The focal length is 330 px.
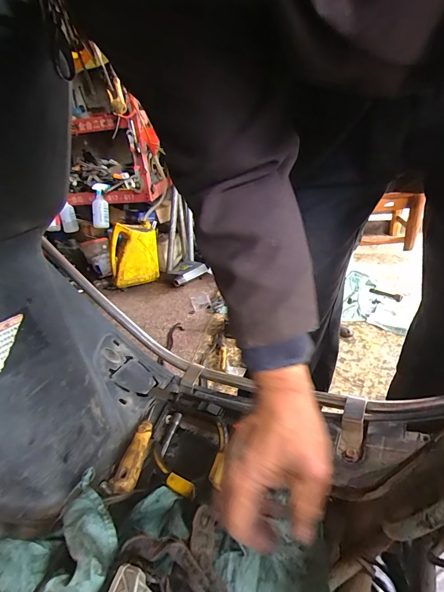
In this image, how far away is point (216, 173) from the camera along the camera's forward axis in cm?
26.2

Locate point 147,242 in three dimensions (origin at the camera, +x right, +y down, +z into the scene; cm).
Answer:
(-37.3, -26.9, 164.1)

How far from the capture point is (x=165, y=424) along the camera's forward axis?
1.570 ft

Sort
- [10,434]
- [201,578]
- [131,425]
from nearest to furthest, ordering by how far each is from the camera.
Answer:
[201,578] → [10,434] → [131,425]

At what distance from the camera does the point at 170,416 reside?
48.6cm

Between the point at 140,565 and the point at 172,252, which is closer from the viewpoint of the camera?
the point at 140,565

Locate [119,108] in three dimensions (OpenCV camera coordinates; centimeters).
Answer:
(-46.7, -85.5, 146.2)

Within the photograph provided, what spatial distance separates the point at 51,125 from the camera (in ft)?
1.014

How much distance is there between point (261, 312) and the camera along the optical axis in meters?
0.280

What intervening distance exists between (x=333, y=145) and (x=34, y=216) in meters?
0.340

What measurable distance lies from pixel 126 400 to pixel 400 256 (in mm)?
1722

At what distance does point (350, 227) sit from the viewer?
437mm

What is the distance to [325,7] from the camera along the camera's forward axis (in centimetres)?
14.3

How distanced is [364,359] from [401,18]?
3.313ft

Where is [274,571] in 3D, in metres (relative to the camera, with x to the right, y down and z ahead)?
(0.047, 0.245, 0.300)

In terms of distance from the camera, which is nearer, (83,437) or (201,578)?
(201,578)

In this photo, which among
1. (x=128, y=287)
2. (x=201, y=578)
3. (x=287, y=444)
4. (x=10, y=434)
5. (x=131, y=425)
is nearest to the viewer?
(x=287, y=444)

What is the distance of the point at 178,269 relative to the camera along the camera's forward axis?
175.0cm

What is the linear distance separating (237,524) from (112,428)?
27.7 cm

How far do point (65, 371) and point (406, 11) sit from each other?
43.1 centimetres

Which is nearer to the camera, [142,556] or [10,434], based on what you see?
[142,556]

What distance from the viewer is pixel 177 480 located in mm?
375

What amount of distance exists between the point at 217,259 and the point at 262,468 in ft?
0.565
